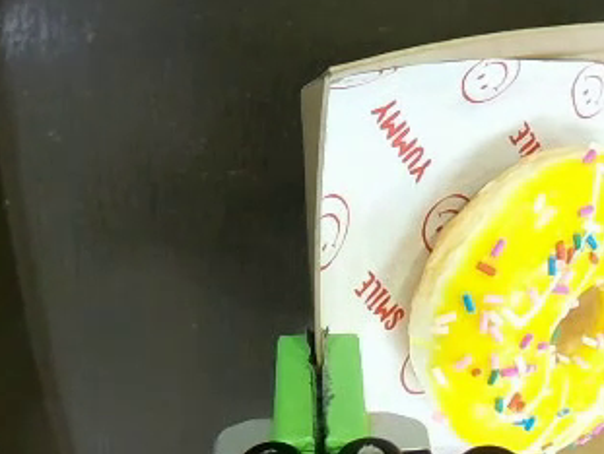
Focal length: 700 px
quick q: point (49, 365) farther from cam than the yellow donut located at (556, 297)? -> yes
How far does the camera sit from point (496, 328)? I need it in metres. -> approximately 0.16m
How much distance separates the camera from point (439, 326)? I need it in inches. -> approximately 6in
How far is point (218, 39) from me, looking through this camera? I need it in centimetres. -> approximately 20cm
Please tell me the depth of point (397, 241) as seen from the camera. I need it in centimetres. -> approximately 16cm
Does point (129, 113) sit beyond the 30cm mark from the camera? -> no
